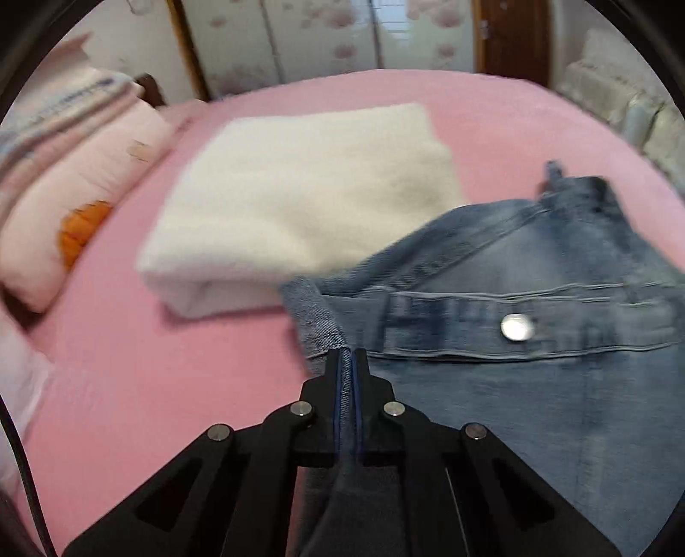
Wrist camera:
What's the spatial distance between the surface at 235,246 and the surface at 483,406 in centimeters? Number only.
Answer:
15.9
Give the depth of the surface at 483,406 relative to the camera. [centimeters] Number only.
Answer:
11.2
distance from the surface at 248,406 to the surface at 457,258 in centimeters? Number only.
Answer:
15.5
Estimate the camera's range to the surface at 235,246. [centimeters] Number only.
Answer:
14.0
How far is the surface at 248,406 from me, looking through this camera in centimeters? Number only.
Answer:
13.6
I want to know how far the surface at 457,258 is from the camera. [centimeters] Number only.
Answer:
15.5
